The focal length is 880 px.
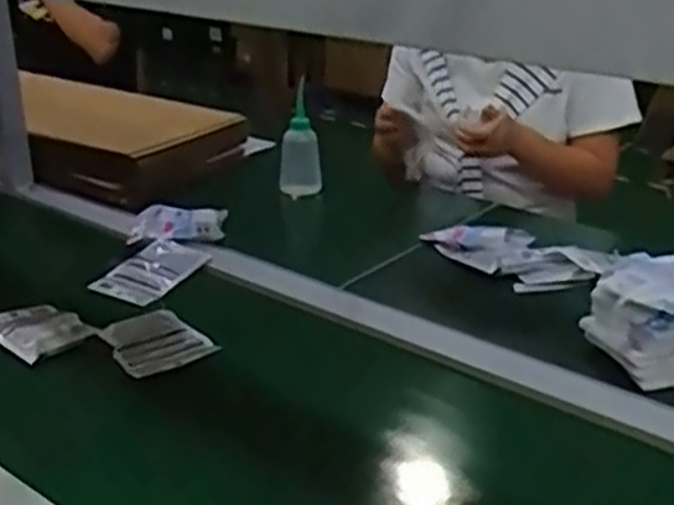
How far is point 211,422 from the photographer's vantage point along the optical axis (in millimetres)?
925

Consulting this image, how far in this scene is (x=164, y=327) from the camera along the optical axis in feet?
3.19

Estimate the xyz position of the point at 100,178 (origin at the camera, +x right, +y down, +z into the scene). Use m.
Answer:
(-0.361, -0.113, 1.342)

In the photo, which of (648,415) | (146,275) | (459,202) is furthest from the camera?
(459,202)

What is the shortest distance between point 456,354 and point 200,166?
62.0cm

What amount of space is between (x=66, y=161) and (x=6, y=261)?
0.19m

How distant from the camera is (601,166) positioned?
59.07 inches

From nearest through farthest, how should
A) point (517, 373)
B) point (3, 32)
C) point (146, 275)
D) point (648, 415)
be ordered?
point (648, 415) → point (517, 373) → point (146, 275) → point (3, 32)

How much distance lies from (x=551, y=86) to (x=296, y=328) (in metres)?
0.72

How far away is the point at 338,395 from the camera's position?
1.01 m

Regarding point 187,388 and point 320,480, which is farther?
point 320,480

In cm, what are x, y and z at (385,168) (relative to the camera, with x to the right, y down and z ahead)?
(7.7, -13.2, 138.3)

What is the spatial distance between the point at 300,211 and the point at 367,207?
0.11m

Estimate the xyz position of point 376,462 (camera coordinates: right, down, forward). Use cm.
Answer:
(4.8, 26.1, 108.8)

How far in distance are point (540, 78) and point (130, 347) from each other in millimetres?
829

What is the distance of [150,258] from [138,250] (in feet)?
0.07

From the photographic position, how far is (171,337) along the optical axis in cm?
94.8

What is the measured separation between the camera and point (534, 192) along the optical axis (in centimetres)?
151.1

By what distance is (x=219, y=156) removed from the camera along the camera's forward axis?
1483 mm

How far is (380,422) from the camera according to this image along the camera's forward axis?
1059mm

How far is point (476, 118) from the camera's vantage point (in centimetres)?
136.5

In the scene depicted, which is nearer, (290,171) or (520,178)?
(290,171)

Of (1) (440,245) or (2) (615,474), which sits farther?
(1) (440,245)
